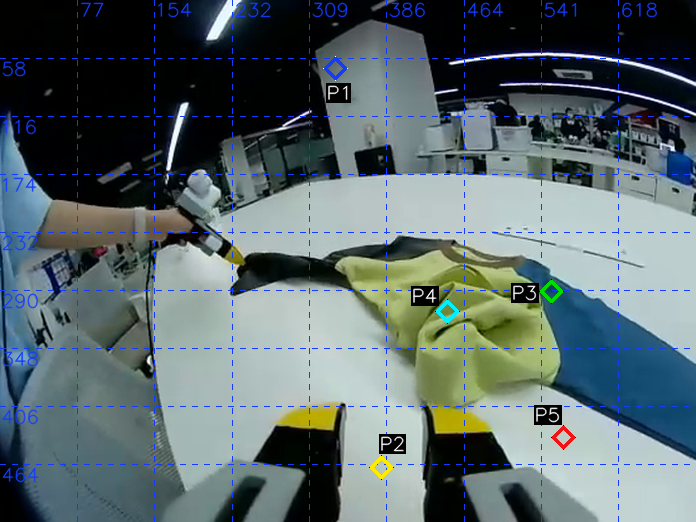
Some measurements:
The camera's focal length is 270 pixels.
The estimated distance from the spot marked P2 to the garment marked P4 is 13.1 cm.
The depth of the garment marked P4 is 20.1 cm.
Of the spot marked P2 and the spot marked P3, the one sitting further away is the spot marked P3.
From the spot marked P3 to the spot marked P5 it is 18.7 cm.
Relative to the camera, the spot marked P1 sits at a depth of 268.2 cm.
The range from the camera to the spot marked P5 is 10.7 cm.
